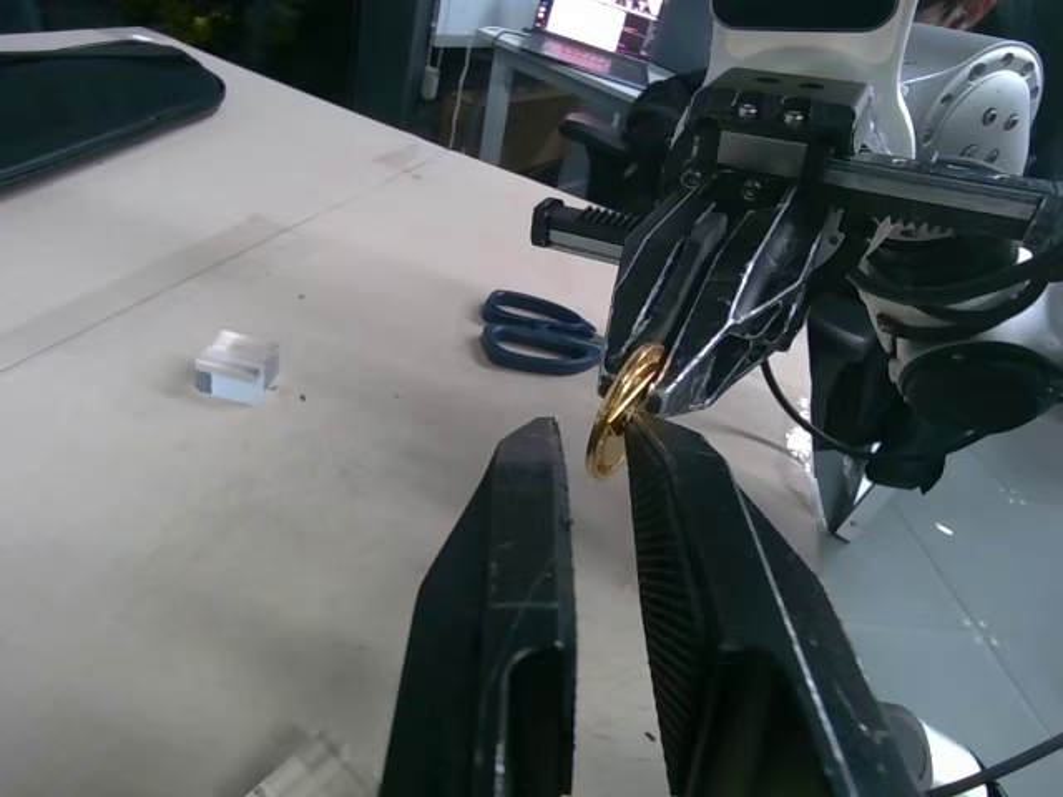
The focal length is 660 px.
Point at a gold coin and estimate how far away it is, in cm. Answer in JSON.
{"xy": [607, 455], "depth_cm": 9.9}
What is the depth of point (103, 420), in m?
0.275
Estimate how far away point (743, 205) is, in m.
0.140
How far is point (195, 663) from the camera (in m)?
0.209
